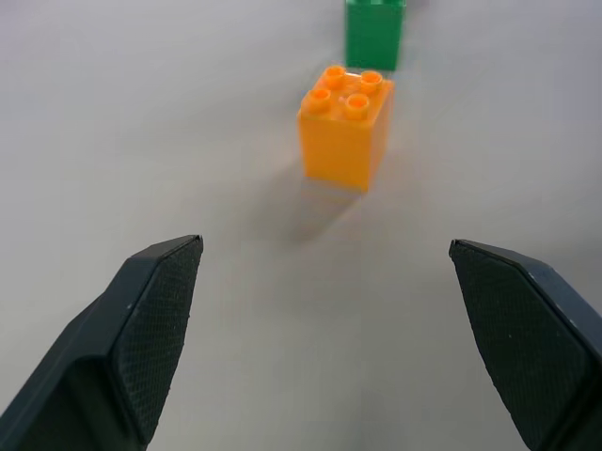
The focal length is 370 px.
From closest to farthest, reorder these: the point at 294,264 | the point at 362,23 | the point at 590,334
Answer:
the point at 590,334, the point at 294,264, the point at 362,23

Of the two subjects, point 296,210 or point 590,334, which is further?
point 296,210

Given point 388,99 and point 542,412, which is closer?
point 542,412

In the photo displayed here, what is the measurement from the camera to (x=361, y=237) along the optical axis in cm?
15.8

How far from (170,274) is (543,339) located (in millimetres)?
71

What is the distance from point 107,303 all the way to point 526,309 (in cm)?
7.6

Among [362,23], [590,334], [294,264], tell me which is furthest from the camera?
[362,23]

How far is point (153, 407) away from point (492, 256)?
7.7 centimetres

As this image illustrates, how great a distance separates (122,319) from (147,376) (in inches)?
0.50

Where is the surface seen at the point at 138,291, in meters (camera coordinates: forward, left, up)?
(0.065, 0.029, -0.011)

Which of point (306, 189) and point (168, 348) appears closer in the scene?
point (168, 348)

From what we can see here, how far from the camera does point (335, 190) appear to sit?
0.176 meters

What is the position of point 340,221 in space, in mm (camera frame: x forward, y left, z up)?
(165, -18, 3)

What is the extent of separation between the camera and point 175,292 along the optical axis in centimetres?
7.9

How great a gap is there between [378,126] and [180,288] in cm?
11.6

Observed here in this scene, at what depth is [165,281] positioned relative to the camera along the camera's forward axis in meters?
0.073

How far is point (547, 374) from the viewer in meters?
0.065

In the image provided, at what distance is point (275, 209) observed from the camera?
17.1 cm

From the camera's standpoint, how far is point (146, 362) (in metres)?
0.066

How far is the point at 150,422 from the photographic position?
2.65 inches

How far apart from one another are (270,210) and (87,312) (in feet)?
0.369

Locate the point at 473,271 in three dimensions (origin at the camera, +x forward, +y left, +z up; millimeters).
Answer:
(90, -42, -11)

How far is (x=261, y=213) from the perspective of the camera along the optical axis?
0.559ft
